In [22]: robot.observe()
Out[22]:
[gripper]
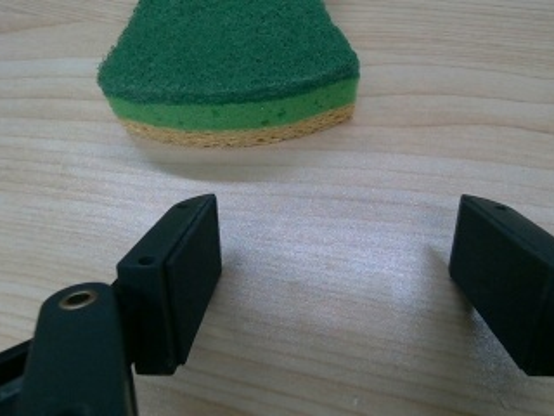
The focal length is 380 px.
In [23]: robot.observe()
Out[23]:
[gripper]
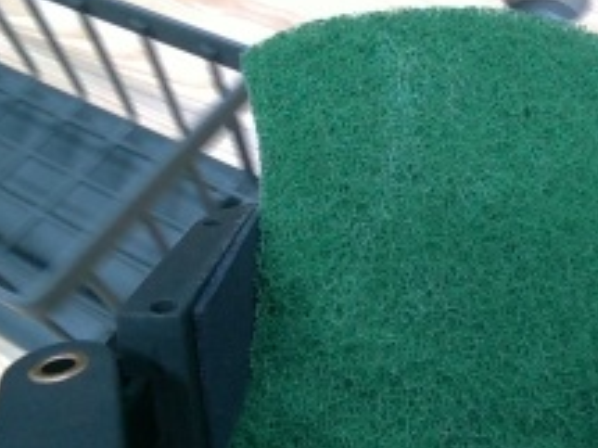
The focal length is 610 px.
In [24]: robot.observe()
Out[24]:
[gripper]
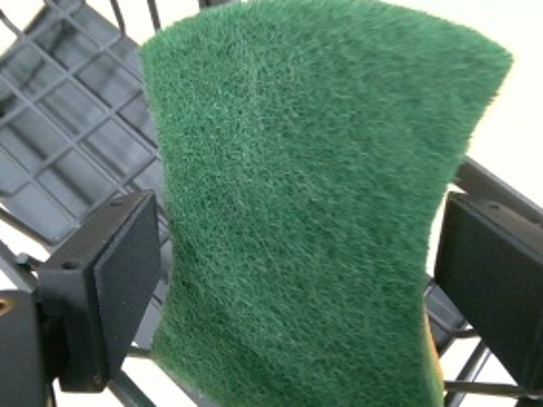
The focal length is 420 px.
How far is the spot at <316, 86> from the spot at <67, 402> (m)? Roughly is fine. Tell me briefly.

roughly 0.17 m

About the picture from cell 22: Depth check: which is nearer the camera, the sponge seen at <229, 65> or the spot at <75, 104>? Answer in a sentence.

It's the sponge seen at <229, 65>.

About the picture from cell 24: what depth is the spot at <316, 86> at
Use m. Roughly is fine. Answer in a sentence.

It's roughly 0.07 m from the lens.

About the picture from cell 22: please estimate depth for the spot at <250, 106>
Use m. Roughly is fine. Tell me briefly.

Roughly 0.11 m from the viewpoint.

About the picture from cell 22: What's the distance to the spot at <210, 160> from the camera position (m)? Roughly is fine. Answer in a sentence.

I'd say 0.13 m.

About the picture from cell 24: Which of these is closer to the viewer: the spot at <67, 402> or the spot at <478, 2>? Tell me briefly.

Looks like the spot at <67, 402>.

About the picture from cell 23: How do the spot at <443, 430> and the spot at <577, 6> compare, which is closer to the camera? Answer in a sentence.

The spot at <443, 430> is closer.

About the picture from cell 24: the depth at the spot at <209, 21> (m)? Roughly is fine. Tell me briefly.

Roughly 0.08 m.

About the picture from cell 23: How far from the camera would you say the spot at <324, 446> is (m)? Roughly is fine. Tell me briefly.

Close to 0.08 m.

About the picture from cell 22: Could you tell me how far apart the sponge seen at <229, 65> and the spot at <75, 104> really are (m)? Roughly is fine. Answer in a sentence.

That's roughly 0.07 m.

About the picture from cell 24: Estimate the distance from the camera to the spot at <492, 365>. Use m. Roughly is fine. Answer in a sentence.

The spot at <492, 365> sits about 0.18 m away.

